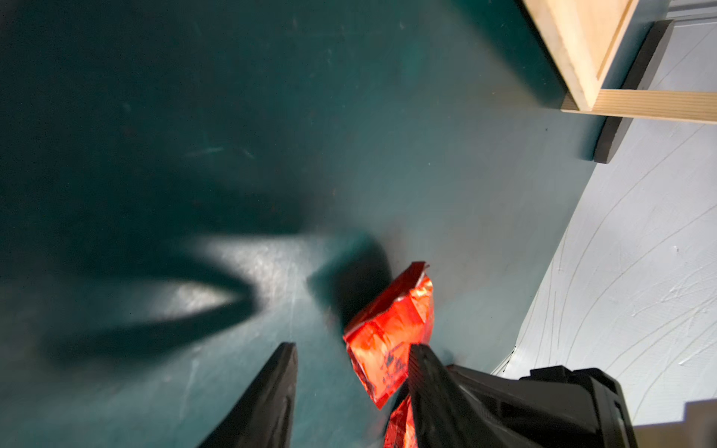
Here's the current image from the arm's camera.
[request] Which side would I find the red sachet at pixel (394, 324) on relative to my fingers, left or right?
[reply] right
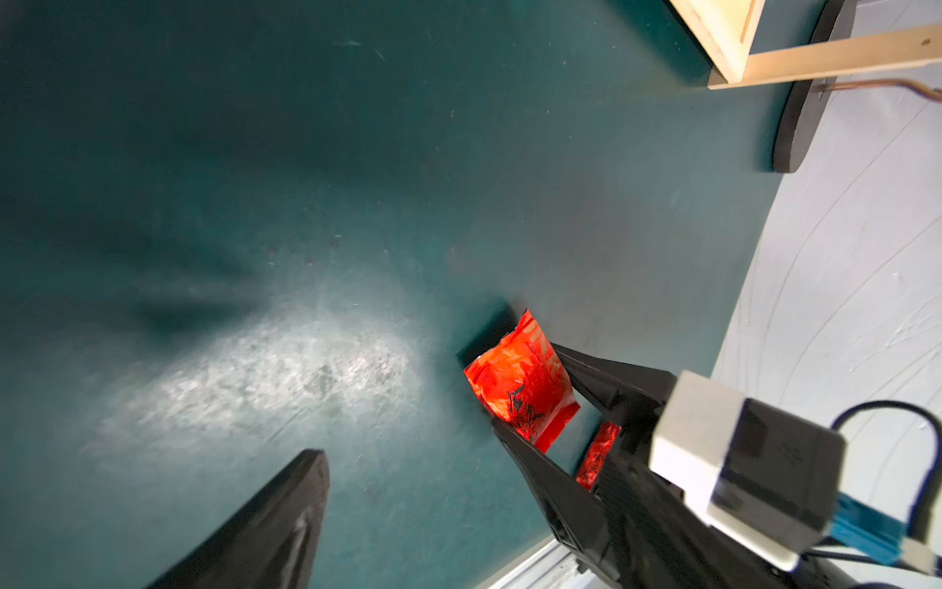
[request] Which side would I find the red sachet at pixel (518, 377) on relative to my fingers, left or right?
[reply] right
